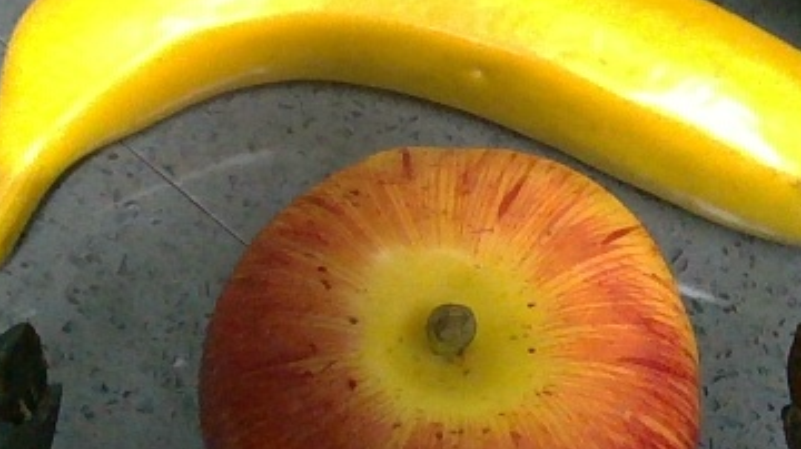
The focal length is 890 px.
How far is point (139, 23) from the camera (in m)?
0.178
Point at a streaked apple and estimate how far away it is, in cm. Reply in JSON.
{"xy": [448, 394], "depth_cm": 10.3}
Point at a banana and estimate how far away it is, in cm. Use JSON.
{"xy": [457, 63], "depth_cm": 17.6}
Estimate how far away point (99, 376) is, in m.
0.176
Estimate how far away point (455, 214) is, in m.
0.118
